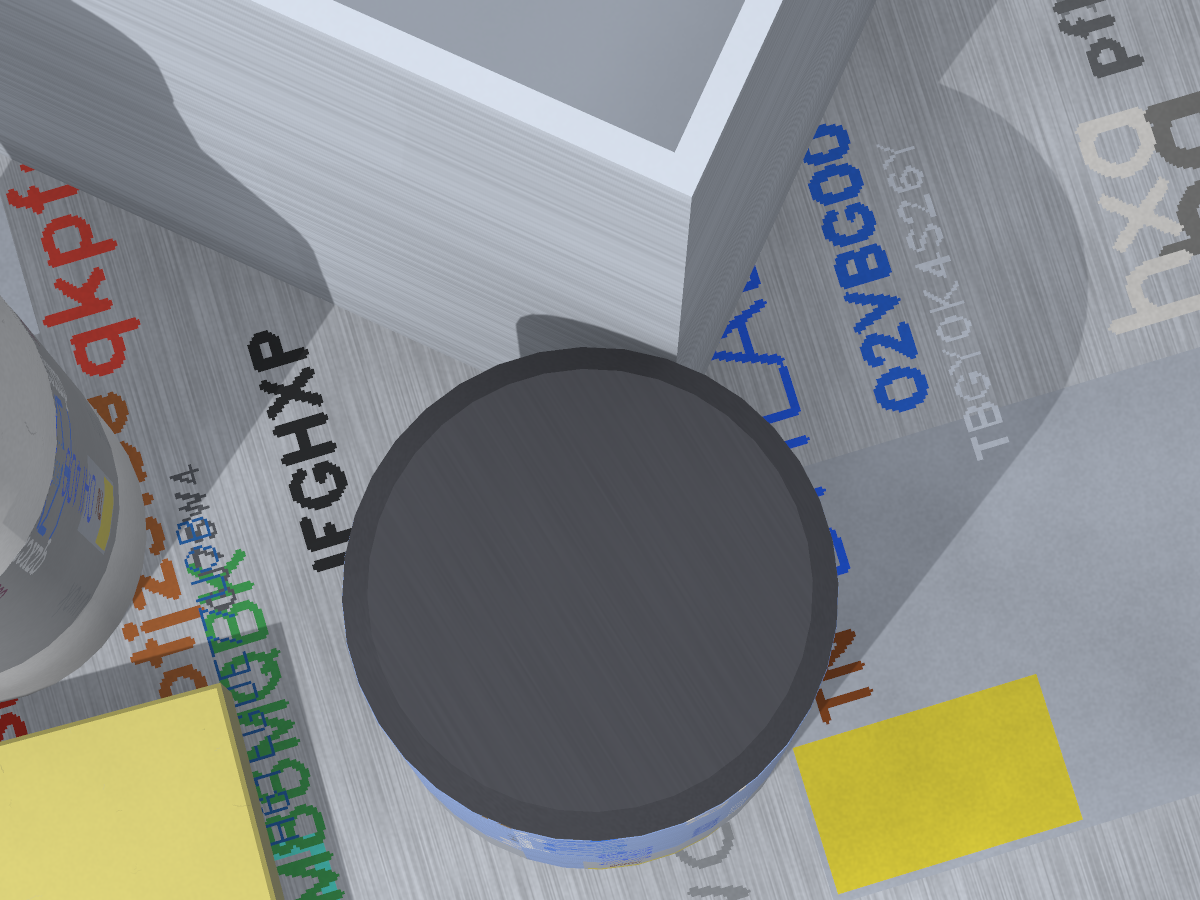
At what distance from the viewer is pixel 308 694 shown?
70.3cm

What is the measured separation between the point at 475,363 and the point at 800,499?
0.12m

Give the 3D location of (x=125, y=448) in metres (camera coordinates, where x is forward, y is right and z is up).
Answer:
(0.709, -0.084, 0.000)

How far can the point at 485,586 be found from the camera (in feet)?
1.95

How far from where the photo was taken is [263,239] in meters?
0.68

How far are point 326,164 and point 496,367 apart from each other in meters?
0.04

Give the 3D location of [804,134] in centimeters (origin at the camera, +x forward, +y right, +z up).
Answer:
(68.3, 3.5, 5.4)

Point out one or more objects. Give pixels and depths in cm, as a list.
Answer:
- can (590, 604): 59.4 cm

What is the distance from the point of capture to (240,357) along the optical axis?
0.71m

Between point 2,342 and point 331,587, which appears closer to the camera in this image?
point 2,342

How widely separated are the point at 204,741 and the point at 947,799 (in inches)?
5.10

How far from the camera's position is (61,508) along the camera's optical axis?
23.89 inches

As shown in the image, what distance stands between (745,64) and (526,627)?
0.13m

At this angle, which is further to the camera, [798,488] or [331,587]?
[331,587]

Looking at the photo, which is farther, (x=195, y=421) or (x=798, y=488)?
(x=195, y=421)

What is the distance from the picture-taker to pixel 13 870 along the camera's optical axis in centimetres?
67.6

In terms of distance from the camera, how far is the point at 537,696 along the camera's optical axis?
59.2cm

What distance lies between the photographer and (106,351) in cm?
71.2
